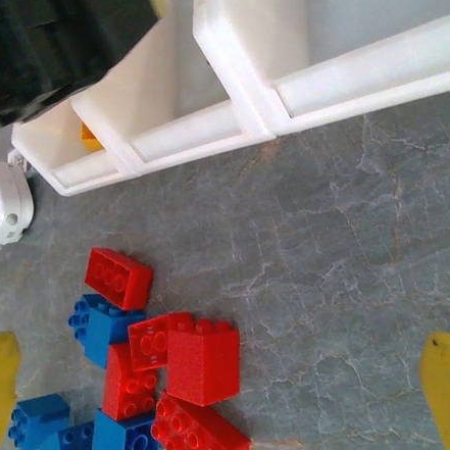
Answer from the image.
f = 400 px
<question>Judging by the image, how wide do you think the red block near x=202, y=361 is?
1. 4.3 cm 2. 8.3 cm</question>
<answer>1. 4.3 cm</answer>
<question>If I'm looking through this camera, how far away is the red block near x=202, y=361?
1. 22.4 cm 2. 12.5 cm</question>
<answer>1. 22.4 cm</answer>
